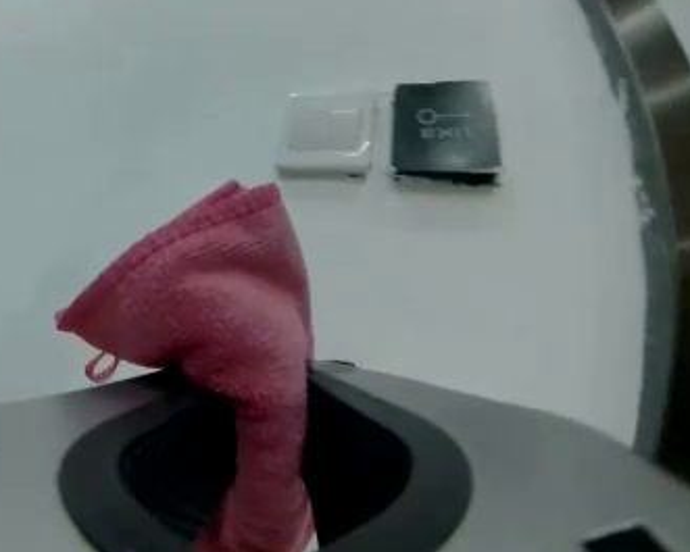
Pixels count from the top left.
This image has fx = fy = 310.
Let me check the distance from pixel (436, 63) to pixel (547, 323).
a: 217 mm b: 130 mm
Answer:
a
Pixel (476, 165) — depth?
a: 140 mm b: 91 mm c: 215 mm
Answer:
c
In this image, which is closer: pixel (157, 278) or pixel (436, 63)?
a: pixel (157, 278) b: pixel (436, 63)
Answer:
a
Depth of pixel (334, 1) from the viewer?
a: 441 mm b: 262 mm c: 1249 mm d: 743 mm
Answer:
b
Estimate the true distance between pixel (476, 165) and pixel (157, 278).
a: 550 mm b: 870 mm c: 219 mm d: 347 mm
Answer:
c
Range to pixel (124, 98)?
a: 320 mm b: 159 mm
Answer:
a
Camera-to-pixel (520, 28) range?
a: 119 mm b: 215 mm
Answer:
b
